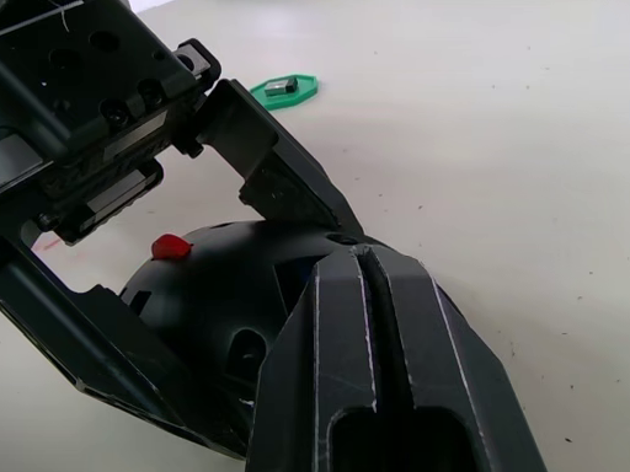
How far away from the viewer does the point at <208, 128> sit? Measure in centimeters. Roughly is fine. Approximately 15 cm.
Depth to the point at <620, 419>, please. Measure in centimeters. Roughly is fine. Its depth is about 10 cm.
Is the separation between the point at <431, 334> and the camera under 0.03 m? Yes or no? No.
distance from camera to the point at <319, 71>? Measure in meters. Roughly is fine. Looks like 0.33 m.
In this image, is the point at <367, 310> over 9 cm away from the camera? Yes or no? No.
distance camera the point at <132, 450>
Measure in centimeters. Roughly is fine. Estimated at 12 cm.
